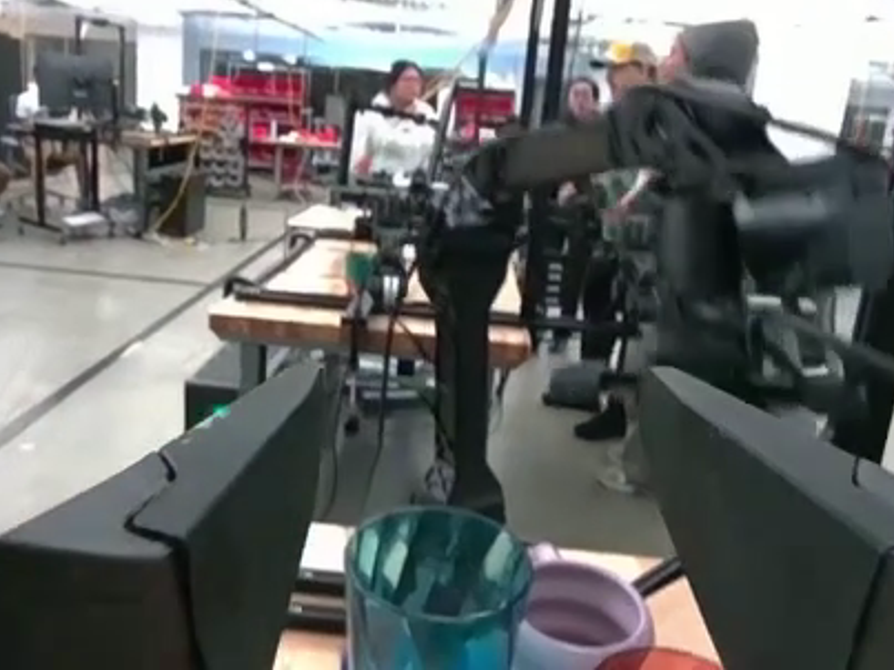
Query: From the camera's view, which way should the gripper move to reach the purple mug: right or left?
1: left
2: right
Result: 2
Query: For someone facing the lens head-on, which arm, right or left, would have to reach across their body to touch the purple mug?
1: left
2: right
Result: 2
